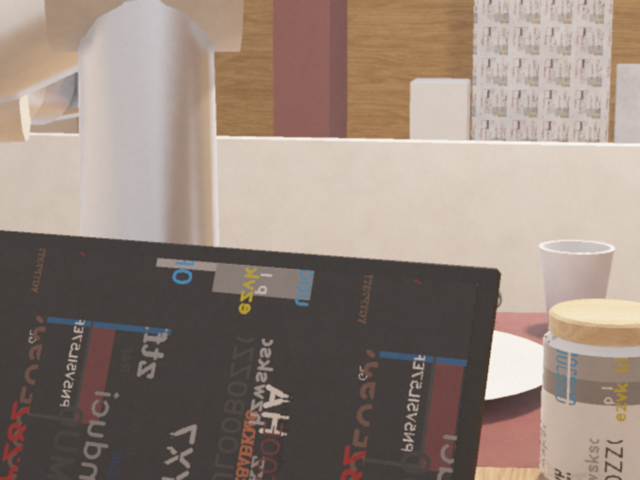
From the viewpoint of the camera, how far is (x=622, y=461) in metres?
0.872

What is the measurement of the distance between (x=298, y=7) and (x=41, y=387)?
114.60 inches

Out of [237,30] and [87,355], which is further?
[237,30]

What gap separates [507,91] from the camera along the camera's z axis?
352.0 centimetres

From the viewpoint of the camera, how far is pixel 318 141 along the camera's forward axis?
1.648 m

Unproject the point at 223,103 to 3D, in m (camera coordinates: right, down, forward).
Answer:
(-0.332, -0.470, 4.725)

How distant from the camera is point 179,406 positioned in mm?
694

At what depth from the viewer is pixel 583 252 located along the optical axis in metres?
1.345

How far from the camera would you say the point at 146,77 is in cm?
81.9

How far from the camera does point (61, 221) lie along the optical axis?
5.646 ft

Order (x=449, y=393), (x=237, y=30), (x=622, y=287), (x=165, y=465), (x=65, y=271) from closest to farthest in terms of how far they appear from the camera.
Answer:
(x=449, y=393), (x=165, y=465), (x=65, y=271), (x=237, y=30), (x=622, y=287)

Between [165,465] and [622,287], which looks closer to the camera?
[165,465]

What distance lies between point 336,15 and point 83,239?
2977mm

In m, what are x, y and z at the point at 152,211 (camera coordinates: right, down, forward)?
(-0.099, -0.017, 0.808)

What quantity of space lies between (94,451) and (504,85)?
2.920 m

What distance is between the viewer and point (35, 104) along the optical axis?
1.076 meters

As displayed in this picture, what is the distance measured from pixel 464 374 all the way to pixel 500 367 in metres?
0.527
